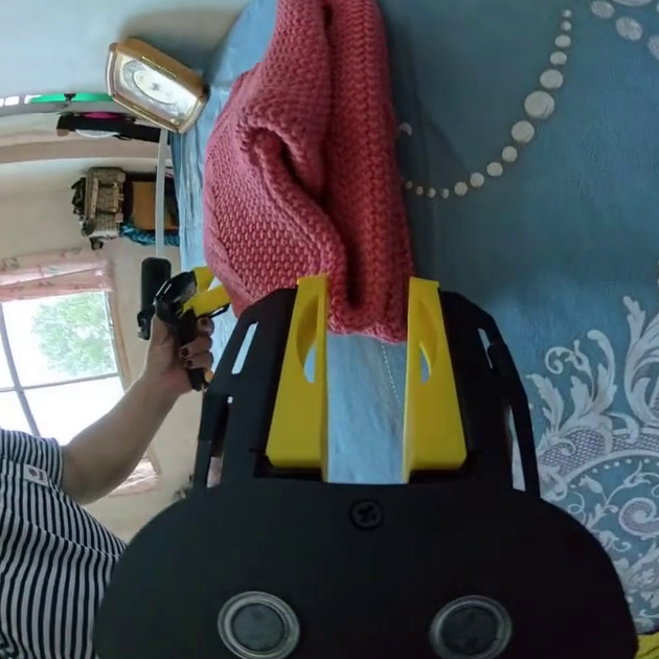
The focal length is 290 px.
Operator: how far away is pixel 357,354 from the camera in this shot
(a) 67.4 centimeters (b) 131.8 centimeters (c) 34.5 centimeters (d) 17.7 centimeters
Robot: c
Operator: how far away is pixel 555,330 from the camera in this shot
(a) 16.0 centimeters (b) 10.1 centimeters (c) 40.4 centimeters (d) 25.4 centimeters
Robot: a
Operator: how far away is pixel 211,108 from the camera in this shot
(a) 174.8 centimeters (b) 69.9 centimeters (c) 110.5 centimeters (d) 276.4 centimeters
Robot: b
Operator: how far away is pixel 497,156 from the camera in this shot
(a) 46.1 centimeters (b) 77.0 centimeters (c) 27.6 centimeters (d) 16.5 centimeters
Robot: d
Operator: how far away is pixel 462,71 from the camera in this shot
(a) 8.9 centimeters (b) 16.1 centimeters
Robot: b
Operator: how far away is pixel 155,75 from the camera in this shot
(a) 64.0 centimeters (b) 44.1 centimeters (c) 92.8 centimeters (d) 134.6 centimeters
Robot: a
